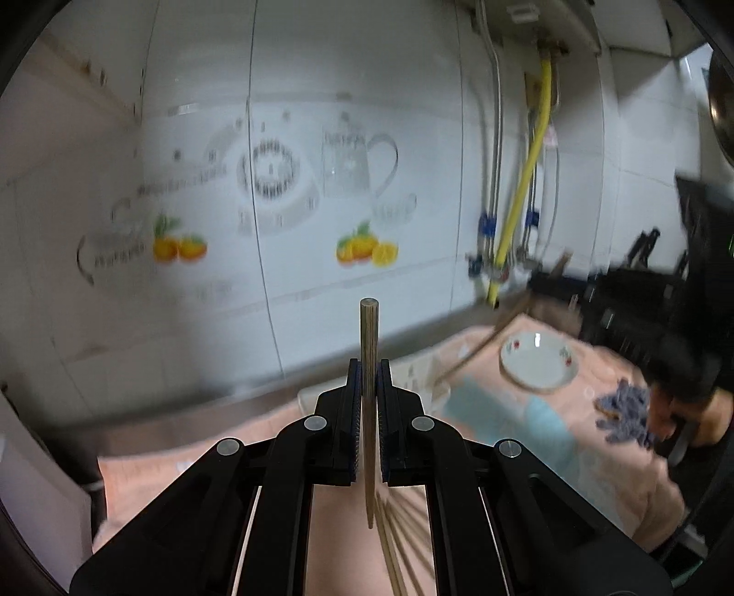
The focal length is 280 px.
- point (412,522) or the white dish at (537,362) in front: Point (412,522).
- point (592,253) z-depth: 50 centimeters.
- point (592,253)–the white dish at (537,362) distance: 29 centimeters.
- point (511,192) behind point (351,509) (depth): 21 centimeters.
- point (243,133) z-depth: 24 centimeters.
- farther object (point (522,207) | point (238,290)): Point (522,207).
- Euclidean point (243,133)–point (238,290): 18 centimeters.
